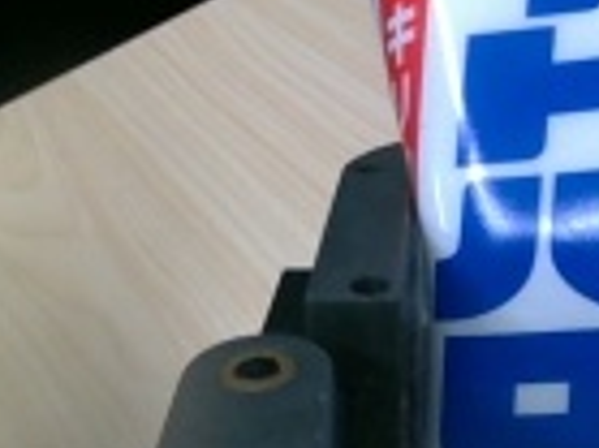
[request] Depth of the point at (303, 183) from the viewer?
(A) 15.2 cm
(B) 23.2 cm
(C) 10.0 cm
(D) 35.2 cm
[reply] (D) 35.2 cm
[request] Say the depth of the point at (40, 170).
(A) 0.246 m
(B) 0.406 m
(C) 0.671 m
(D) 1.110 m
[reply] (B) 0.406 m
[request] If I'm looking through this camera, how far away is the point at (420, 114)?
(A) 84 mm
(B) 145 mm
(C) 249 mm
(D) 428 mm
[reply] (A) 84 mm
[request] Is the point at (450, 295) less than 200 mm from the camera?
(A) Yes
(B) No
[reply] (A) Yes
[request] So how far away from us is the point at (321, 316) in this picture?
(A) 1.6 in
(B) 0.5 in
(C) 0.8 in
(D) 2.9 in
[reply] (D) 2.9 in
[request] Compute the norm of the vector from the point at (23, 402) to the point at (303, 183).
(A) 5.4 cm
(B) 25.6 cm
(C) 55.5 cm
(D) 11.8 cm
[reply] (D) 11.8 cm
